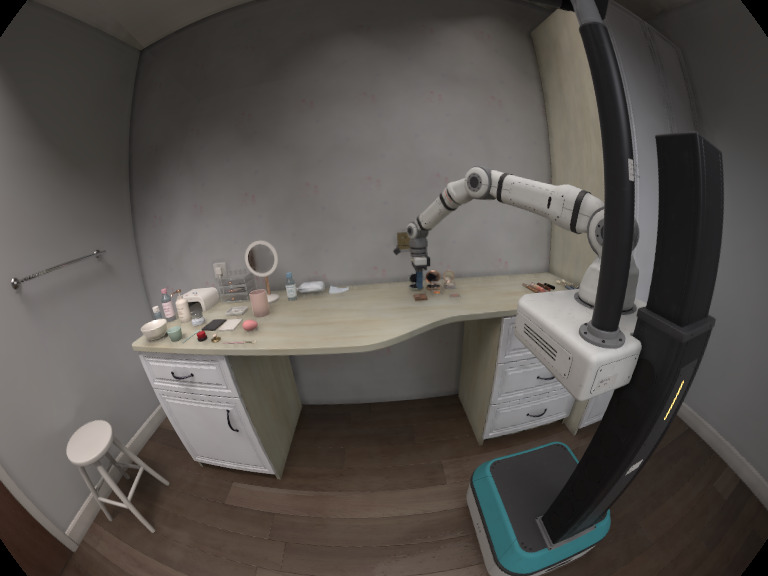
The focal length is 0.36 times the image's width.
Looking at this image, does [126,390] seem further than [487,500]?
Yes

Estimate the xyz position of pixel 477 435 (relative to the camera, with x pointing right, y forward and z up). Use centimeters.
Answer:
(48.2, 122.9, -76.0)

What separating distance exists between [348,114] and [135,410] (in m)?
2.064

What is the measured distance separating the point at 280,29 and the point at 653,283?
1824 millimetres

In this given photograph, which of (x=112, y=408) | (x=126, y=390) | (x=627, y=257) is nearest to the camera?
(x=627, y=257)

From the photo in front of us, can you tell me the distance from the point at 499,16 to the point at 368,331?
1.860m

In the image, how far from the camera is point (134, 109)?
38.34 inches

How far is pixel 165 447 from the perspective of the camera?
1081mm

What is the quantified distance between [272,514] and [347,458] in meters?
0.475

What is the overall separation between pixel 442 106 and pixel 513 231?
0.741 m

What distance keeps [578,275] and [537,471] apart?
92.4cm

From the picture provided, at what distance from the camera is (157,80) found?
93.9 cm

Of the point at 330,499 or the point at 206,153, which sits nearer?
the point at 330,499

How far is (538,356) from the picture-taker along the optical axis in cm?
46.9

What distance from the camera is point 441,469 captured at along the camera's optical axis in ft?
3.552

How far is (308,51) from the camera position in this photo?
1.008 m

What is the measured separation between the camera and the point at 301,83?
41.97 inches

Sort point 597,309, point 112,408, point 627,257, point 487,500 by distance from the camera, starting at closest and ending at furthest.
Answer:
point 627,257
point 597,309
point 487,500
point 112,408

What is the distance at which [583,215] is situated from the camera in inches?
18.70

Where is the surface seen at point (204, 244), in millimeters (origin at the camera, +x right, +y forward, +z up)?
(-981, 1278, 238)

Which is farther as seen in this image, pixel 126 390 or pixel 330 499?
pixel 126 390

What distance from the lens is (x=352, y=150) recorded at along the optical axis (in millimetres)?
1189

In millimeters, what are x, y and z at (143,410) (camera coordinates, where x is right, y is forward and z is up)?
(-1507, 1142, -767)
